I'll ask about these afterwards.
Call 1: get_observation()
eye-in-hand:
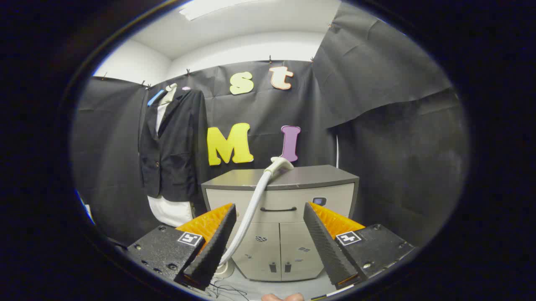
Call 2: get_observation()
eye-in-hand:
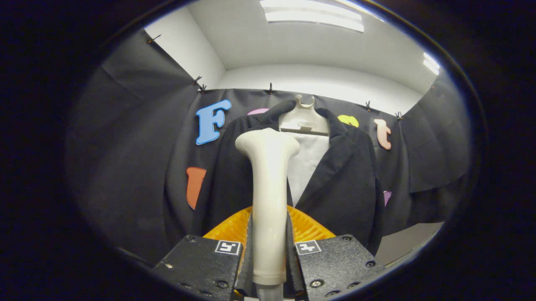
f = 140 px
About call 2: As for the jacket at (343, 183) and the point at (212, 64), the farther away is the point at (212, 64).
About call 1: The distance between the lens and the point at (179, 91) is 52.7 cm.
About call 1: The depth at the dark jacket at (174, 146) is 48.3 cm.
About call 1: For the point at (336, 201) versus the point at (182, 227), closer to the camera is the point at (182, 227).
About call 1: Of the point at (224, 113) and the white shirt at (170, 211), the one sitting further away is the point at (224, 113).
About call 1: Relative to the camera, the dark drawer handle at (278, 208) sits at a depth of 40.8 cm.
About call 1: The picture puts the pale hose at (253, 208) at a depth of 34.3 cm.
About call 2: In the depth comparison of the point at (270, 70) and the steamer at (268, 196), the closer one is the steamer at (268, 196).
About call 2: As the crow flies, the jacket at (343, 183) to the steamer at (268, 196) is 18.7 cm.
